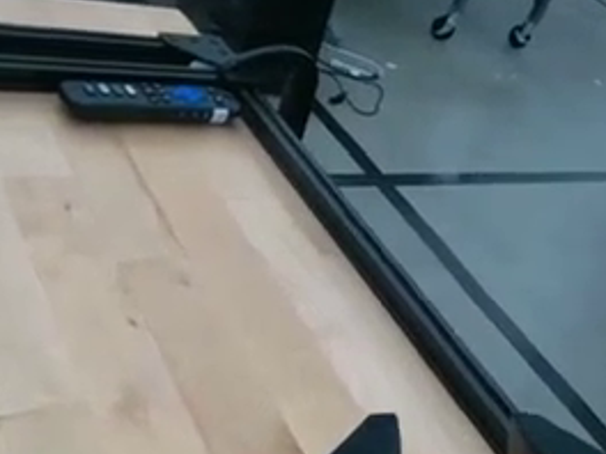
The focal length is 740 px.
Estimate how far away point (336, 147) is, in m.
2.503
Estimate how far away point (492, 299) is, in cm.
211.9
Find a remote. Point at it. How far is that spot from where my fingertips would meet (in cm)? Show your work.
Where the fingertips would meet: at (456, 440), depth ≈ 10.9 cm
Remote: at (143, 102), depth ≈ 57.0 cm
Ahead = object depth - fingertip depth = 57.0 - 10.9 = 46.1 cm
Right of the fingertips ≈ -19.7 cm
Down from the fingertips ≈ -18.3 cm
Distance = √(ahead² + right² + down²) = √(46.1² + (-19.7)² + (-18.3)²) = 53.4 cm
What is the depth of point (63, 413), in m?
0.360
